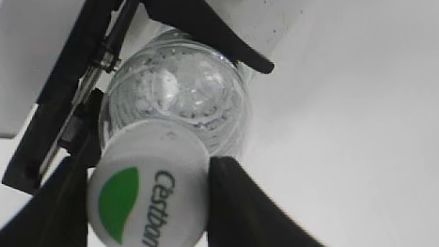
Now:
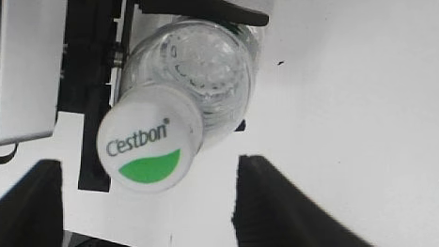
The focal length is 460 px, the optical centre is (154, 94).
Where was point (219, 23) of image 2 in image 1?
[223, 55]
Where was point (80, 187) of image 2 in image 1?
[4, 182]
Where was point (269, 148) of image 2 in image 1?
hidden
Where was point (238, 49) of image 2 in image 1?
[241, 93]
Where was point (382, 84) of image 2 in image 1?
[343, 160]
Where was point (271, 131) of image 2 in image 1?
hidden
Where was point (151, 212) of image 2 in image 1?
hidden
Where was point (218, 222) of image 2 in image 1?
hidden
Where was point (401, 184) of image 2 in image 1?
out of view
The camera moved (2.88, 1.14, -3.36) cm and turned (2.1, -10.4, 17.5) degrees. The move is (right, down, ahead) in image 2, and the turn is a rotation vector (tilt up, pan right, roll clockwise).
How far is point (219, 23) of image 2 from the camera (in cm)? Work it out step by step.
Same point in image 1: (223, 55)
Lens distortion: small
Without the rotation = (223, 55) rotated by (-2.1, 10.4, -17.5) degrees = (297, 38)
Parallax in x = 297 - 219 = 78 px
Pixels from centre = 297 - 154 = 143 px
Depth = (focal length × move right - pixels from centre × move ahead) / parallax = (460 × 2.88 - 143 × (-3.36)) / 78 = (1324.8 - (-480.48)) / 78 = 1805.28 / 78 = 23.1 cm
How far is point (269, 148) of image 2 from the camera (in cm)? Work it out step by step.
Same point in image 1: hidden, so can't triangulate
Depth by eye ≈ 31.4 cm
